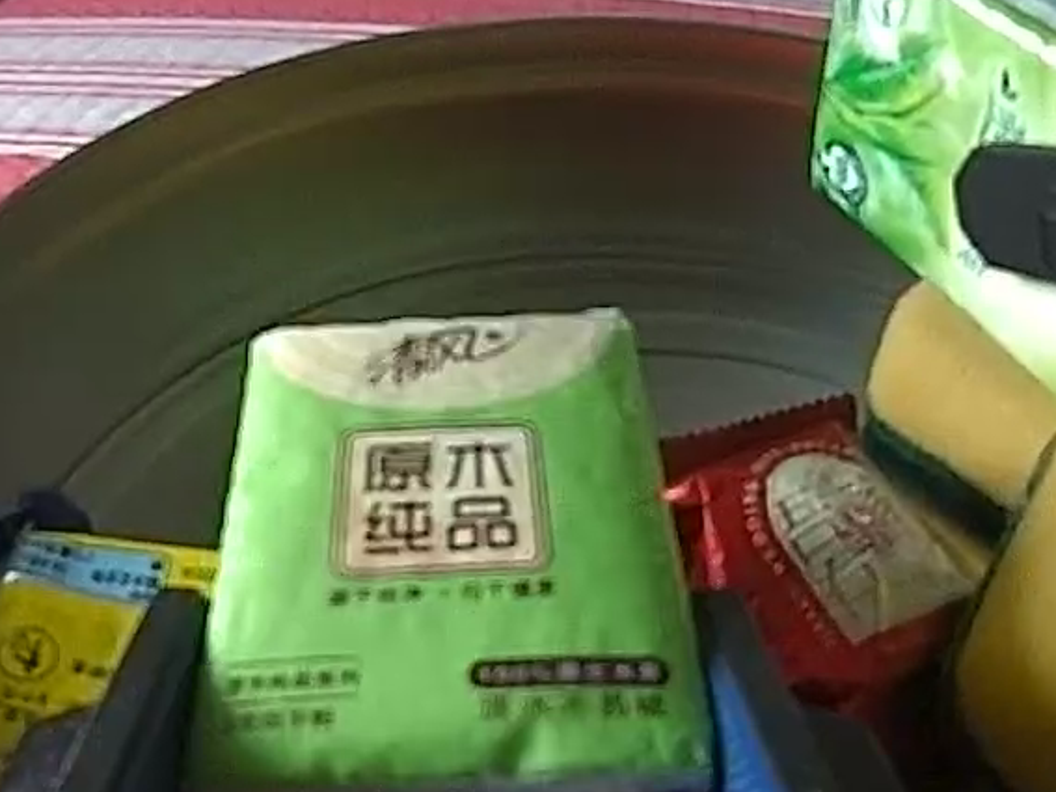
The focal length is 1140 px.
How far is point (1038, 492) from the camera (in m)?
0.140
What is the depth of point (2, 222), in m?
0.173
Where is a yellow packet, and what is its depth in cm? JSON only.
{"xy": [56, 615], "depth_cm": 12.4}
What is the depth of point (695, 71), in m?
0.229
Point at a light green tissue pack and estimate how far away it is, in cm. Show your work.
Pixel: (449, 623)
Endpoints: (211, 611), (683, 588)
Apparent size = √((683 − 211)² + (611 − 588)²) = 473 px
True size ≈ 4.5 cm
Distance = focal length × true size / apparent size = 1140 × 4.5 / 473 = 10.8 cm
